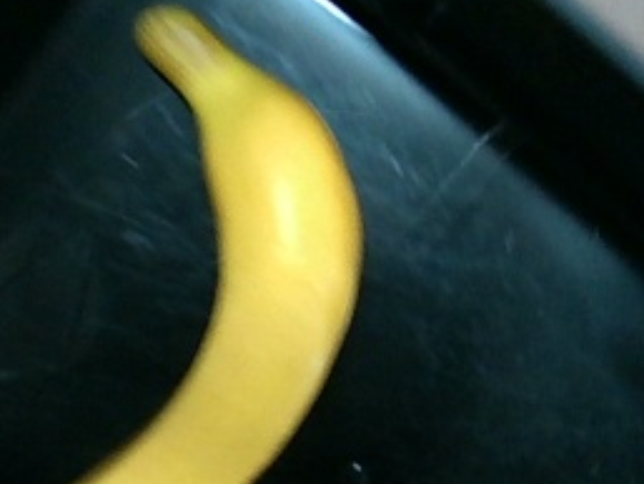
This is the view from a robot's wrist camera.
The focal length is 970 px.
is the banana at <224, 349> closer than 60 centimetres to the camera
yes

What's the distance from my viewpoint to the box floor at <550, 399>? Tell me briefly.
Somewhere near 29.0 centimetres.

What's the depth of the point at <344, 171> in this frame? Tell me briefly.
Approximately 25.5 centimetres.

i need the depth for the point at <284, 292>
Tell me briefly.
24.6 centimetres, roughly.

